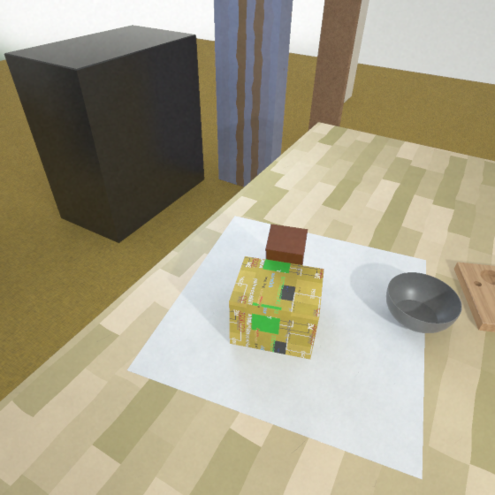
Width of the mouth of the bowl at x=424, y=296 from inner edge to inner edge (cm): 9.8 centimetres
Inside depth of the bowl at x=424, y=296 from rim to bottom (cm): 4.0 centimetres
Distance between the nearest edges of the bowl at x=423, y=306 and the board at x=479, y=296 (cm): 4.4 centimetres
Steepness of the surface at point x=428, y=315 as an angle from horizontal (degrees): 0°
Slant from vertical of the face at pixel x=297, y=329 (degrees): 0°
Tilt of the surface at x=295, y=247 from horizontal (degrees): 20°
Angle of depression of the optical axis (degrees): 39°
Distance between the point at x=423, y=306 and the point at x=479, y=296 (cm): 9.0 centimetres
